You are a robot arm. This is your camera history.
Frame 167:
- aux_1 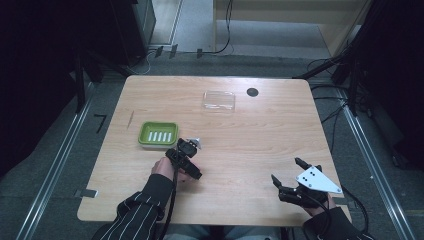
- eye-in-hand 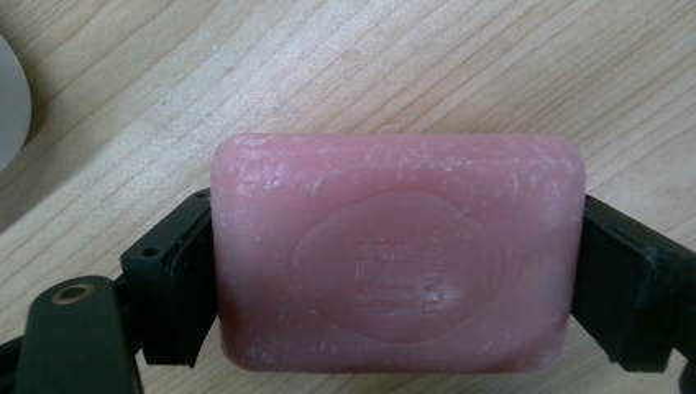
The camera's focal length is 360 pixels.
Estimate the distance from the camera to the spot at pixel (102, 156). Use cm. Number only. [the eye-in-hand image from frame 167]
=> 9.8
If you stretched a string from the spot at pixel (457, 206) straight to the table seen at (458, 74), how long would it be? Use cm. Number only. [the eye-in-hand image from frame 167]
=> 4.6
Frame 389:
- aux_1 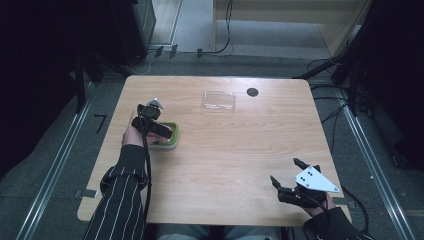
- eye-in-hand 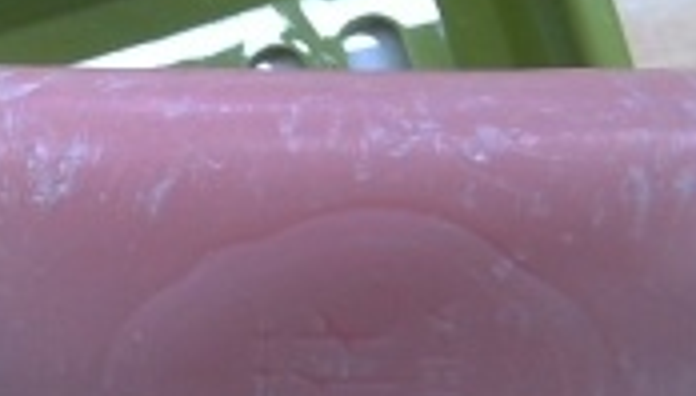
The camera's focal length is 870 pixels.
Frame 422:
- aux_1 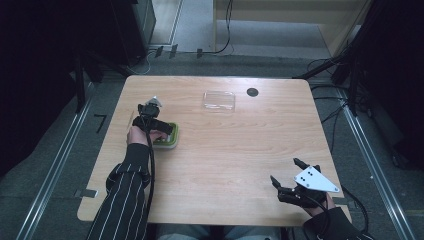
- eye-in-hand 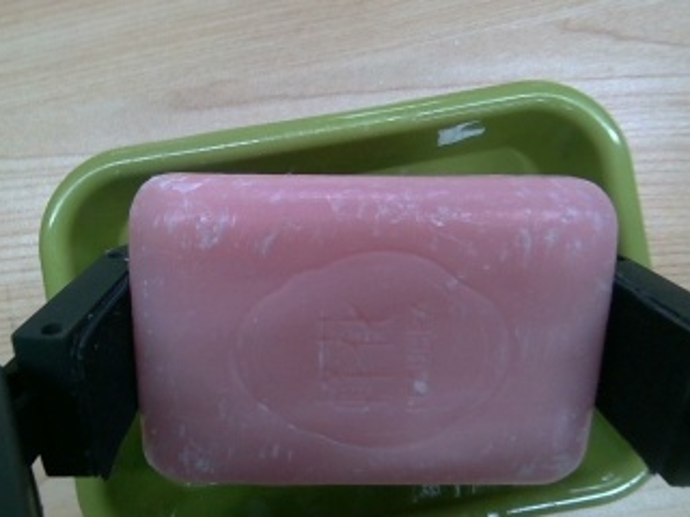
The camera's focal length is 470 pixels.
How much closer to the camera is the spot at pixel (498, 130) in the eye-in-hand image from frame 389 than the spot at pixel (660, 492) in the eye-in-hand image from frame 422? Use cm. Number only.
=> 7.2
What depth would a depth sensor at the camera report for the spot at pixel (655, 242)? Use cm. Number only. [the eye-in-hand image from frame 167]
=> 6.2
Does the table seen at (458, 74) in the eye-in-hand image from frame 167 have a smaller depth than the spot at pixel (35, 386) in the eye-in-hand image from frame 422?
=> no
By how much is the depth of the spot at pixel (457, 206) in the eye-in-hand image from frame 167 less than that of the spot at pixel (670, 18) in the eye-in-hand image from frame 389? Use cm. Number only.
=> 10.7
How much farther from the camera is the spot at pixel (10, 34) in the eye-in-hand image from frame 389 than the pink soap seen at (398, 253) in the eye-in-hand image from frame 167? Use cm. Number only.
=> 7.8
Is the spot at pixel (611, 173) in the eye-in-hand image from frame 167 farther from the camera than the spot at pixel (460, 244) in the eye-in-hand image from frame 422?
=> yes
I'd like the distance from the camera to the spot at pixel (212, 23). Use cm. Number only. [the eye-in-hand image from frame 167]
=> 9.2
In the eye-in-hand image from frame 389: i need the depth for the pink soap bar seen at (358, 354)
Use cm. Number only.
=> 7.0
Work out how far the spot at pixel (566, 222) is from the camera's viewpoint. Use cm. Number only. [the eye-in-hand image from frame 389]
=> 7.0
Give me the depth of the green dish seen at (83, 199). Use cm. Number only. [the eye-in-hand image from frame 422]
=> 9.8
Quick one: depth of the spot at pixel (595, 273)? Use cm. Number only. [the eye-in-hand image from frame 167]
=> 6.9
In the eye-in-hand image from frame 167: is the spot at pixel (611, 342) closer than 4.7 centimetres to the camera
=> no
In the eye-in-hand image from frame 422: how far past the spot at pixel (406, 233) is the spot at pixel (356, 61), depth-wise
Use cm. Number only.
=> 7.2
